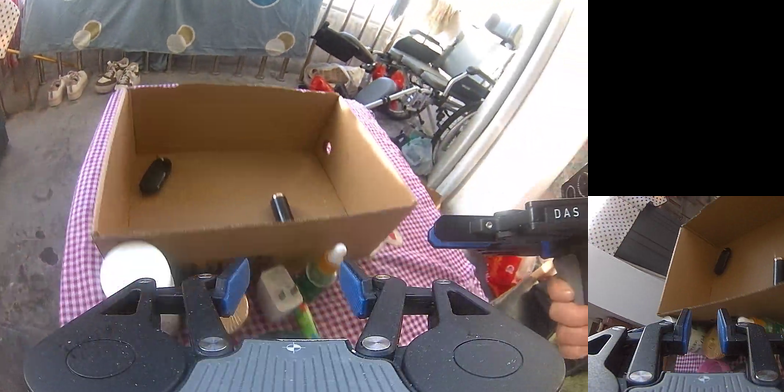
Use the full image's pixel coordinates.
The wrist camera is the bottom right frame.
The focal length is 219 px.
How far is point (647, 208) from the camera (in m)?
1.37
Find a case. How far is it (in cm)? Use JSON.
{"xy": [722, 262], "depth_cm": 47.1}
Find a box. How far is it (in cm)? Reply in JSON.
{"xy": [749, 296], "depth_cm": 22.6}
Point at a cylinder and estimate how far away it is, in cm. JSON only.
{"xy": [780, 270], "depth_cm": 32.2}
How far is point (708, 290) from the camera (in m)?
0.48
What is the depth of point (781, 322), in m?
0.28
